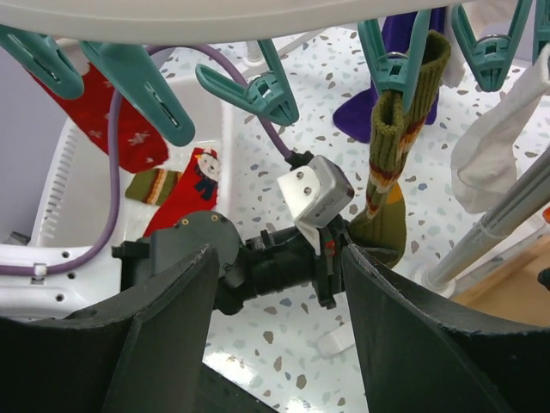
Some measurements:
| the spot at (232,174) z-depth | 46.3cm |
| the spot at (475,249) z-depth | 29.7cm |
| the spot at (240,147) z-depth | 65.2cm |
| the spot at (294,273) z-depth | 30.9cm |
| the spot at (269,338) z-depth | 50.9cm |
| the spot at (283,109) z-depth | 17.6cm |
